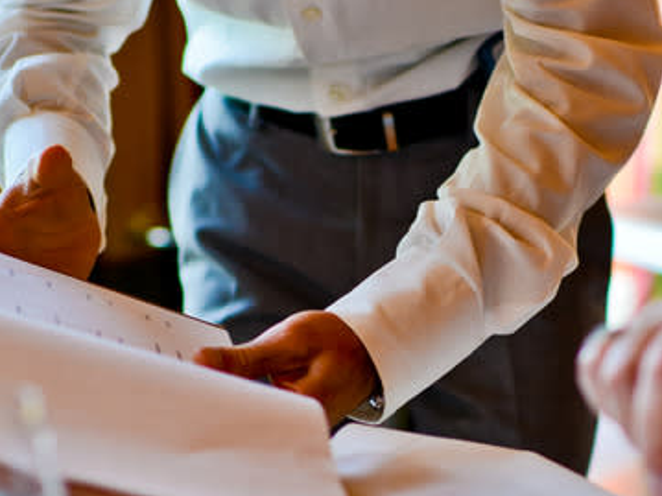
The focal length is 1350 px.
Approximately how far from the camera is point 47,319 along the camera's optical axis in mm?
790

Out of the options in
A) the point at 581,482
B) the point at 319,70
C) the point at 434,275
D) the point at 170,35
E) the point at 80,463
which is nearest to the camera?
the point at 80,463

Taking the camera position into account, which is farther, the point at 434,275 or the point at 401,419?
the point at 401,419

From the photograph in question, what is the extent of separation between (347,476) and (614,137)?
513 millimetres

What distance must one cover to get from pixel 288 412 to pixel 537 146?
0.44m

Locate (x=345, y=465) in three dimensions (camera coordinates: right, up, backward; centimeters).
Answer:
(1, -12, -75)

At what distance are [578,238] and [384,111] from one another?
0.79ft

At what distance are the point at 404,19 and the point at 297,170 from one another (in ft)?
0.69

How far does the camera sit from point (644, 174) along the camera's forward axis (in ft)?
17.6

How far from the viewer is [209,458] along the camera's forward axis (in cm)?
66

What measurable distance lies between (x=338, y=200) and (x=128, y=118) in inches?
85.1

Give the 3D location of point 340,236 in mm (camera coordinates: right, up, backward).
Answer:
(9, 11, -1364)

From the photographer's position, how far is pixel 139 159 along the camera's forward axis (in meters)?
3.50

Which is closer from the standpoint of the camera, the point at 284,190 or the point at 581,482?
the point at 581,482

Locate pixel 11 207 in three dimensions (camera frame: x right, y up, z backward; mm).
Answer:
(-255, 32, -1088)

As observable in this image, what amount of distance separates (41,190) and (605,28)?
488 mm

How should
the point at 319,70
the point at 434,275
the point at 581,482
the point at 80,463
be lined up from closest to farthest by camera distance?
the point at 80,463 → the point at 581,482 → the point at 434,275 → the point at 319,70

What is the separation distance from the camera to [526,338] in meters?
1.37

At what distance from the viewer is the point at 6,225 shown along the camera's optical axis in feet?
3.52

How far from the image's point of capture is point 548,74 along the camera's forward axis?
1100 millimetres

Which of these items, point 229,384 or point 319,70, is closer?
point 229,384

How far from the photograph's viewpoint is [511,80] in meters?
1.13

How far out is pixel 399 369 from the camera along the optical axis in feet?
3.22
